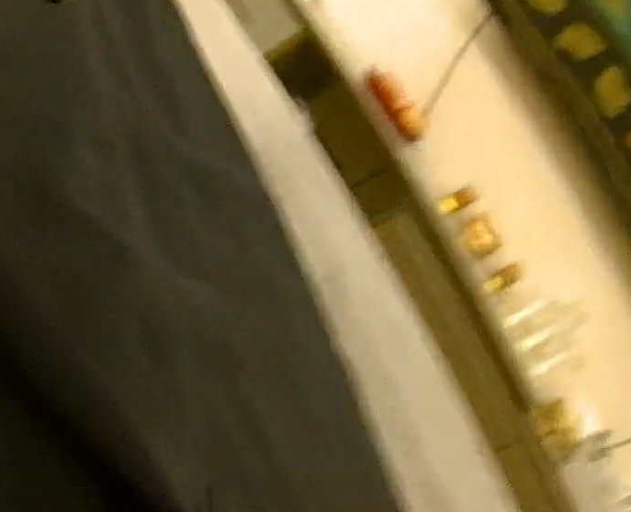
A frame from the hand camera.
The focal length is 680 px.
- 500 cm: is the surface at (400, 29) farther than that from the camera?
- No
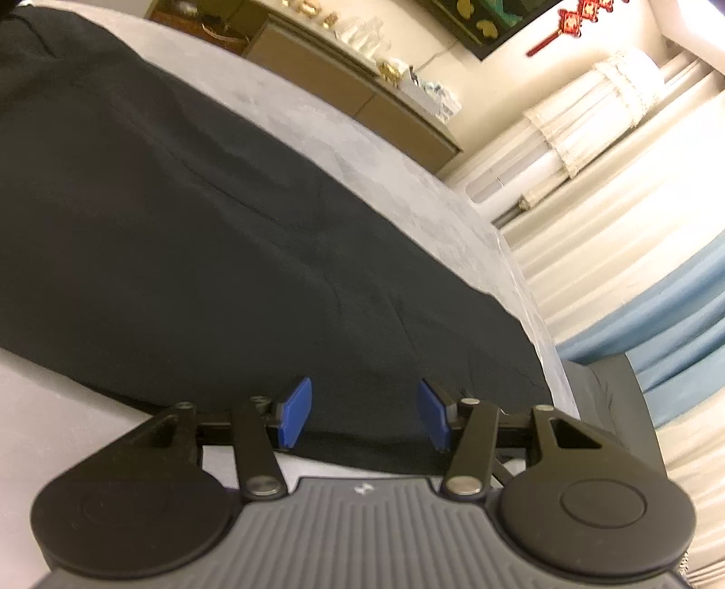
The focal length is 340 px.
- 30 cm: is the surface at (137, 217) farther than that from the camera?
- No
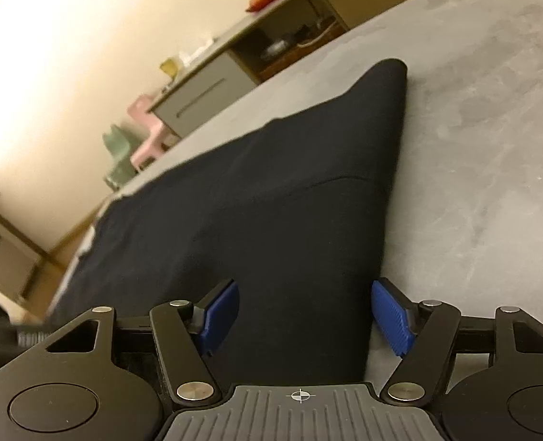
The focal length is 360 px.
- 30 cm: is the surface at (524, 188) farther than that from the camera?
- No
